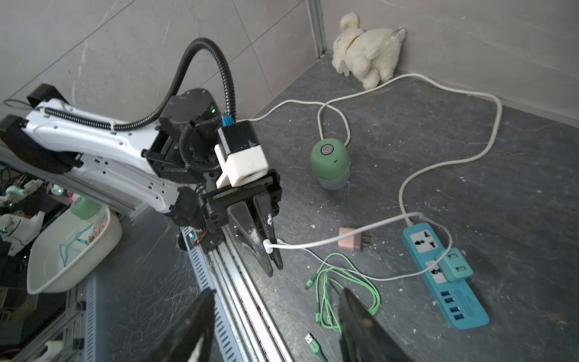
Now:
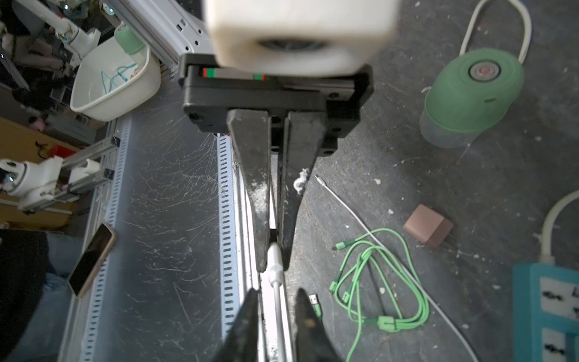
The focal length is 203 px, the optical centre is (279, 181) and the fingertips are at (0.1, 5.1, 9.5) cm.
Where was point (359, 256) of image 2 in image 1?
[323, 283]
